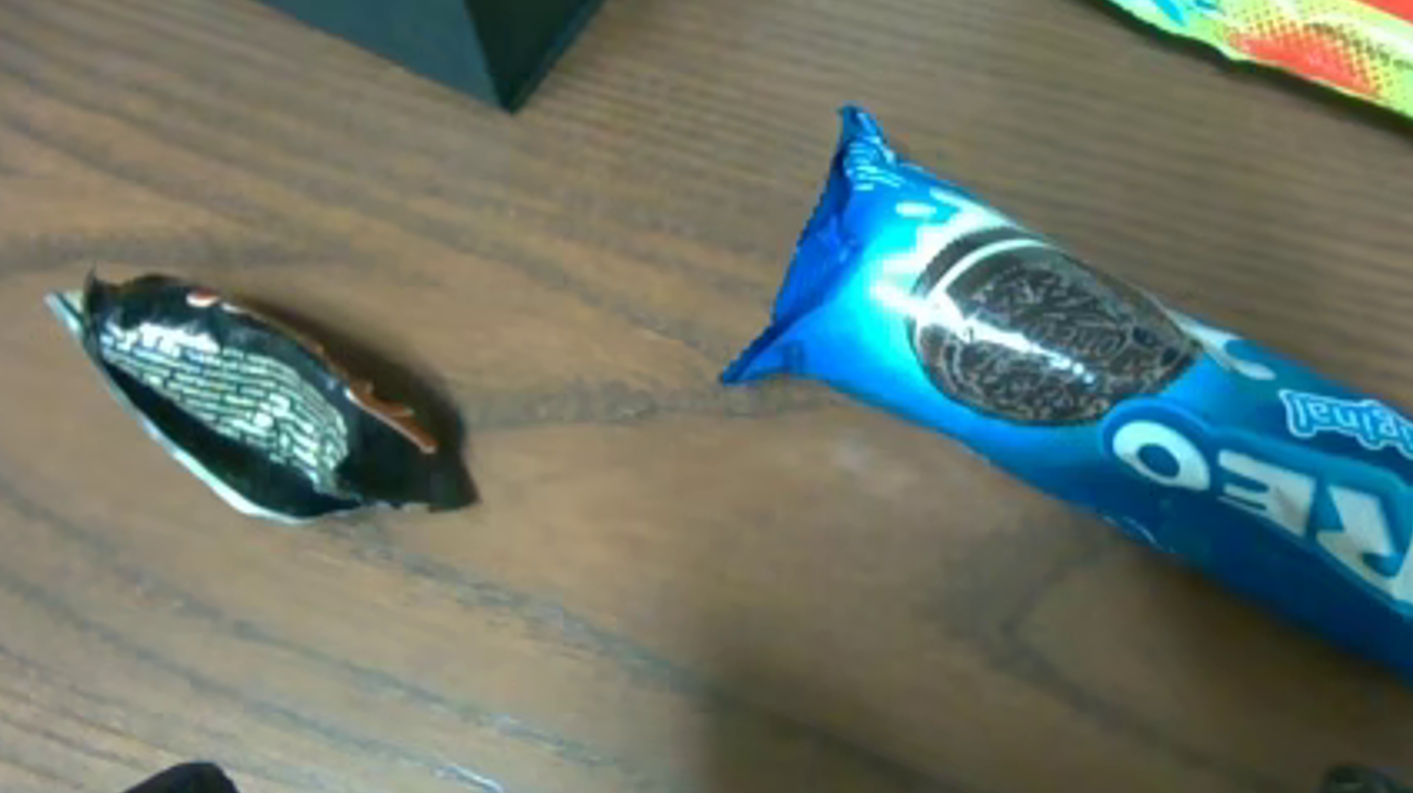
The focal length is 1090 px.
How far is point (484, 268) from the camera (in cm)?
23.2
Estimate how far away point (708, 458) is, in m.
0.216
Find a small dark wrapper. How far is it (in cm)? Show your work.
Location: (268, 421)
Edge pixels: (212, 486), (298, 332)
Size in pixels = √((298 − 212)² + (486 − 332)²) = 176 px
Physical size ≈ 3.3 cm
Distance = focal length × physical size ÷ size in pixels = 1090 × 3.3 ÷ 176 = 20.4 cm
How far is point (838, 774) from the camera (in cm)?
19.4
